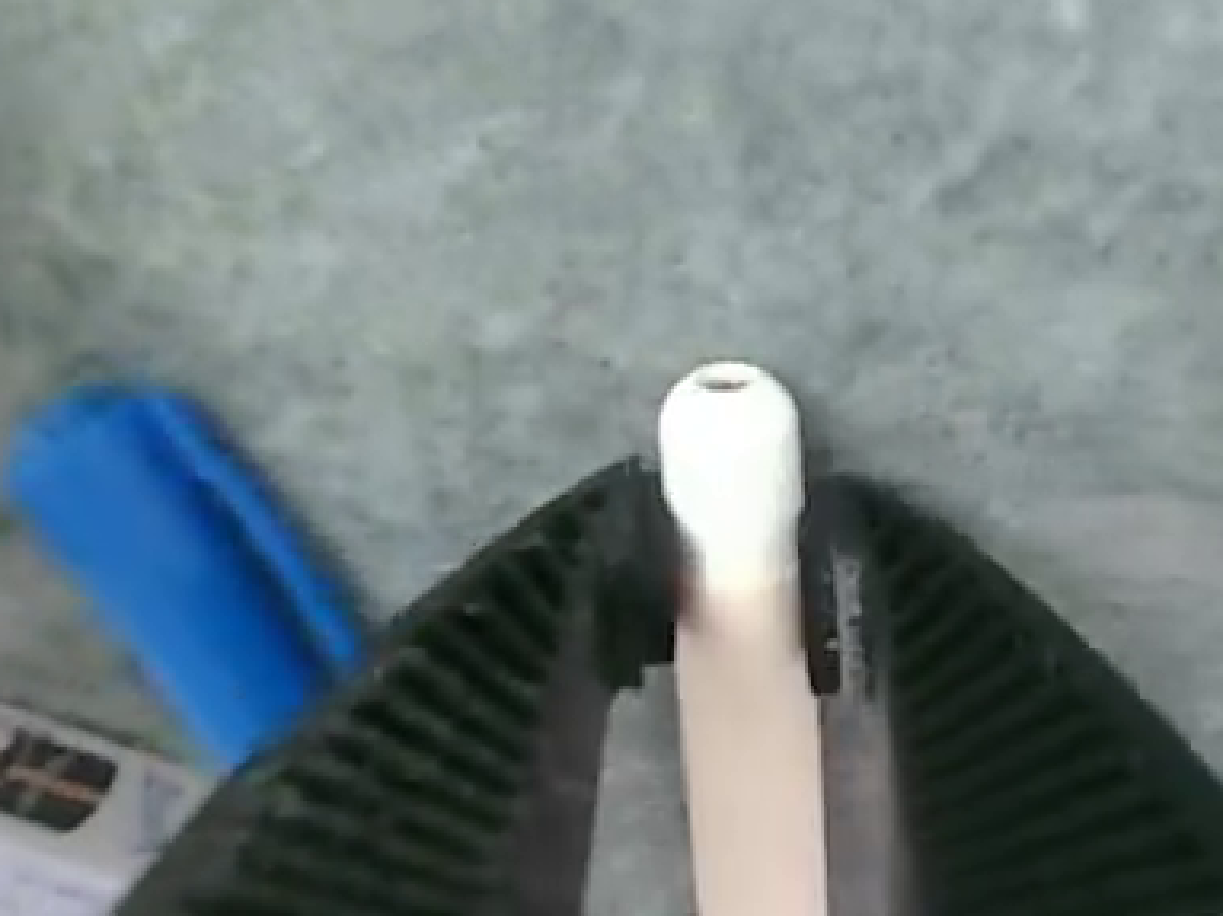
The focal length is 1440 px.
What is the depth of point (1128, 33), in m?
0.106
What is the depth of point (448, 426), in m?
0.123
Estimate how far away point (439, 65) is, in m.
0.111
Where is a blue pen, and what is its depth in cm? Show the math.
Location: (126, 483)
Edges: (103, 617), (267, 490)
Size in the image = √((267 − 103)² + (617 − 490)²) = 207 px
Physical size ≈ 1.7 cm
Depth = focal length × physical size ÷ size in the image = 1440 × 1.7 ÷ 207 = 11.8 cm
